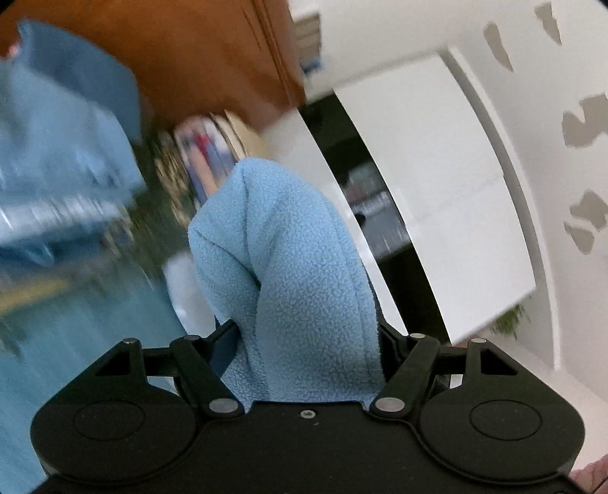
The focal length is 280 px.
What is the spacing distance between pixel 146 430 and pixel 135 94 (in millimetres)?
709

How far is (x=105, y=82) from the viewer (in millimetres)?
374

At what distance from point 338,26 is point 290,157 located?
941mm

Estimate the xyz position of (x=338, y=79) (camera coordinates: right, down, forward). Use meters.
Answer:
(0.197, -1.162, 1.641)

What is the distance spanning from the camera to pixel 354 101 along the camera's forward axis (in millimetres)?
1755

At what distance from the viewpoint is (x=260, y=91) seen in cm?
108.3

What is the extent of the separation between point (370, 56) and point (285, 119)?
0.717 metres

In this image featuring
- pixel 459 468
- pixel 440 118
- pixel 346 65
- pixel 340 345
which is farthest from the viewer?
pixel 440 118

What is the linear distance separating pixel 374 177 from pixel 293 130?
63.0 cm

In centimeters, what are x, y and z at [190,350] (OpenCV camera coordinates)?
(-4.0, 3.3, 8.7)

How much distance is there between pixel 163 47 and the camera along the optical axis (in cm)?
51.0

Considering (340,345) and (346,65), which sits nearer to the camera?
(340,345)

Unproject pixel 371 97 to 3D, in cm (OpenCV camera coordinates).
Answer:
(44.1, -109.2, 174.4)

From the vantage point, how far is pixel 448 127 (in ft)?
5.720

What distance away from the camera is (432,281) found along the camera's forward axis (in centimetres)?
192.0

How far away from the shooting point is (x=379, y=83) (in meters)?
1.723

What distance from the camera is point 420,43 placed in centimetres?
143.5

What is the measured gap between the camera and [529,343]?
240.6 cm

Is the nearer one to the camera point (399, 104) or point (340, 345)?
point (340, 345)

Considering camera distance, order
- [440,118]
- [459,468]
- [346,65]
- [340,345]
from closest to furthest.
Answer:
[459,468] → [340,345] → [346,65] → [440,118]

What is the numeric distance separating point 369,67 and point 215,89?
1266 millimetres

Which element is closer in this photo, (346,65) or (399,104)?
(346,65)

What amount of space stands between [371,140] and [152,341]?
1771 millimetres
